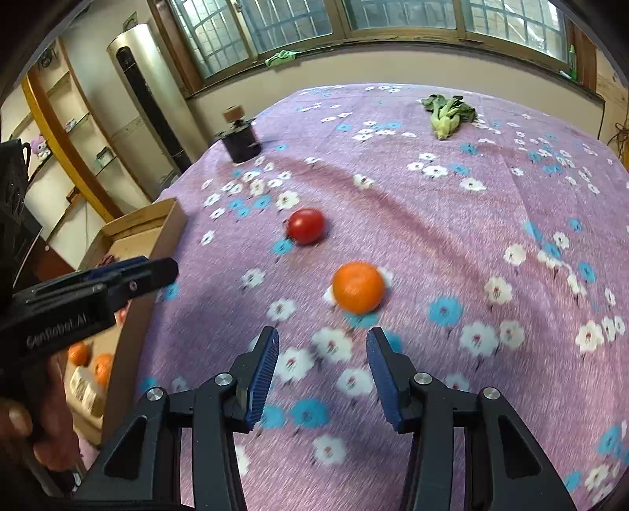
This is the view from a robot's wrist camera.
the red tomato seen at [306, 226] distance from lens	19 cm
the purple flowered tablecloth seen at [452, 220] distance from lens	18 cm
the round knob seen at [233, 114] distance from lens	30 cm
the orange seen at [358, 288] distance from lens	15 cm
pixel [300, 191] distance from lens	25 cm
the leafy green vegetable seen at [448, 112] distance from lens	26 cm
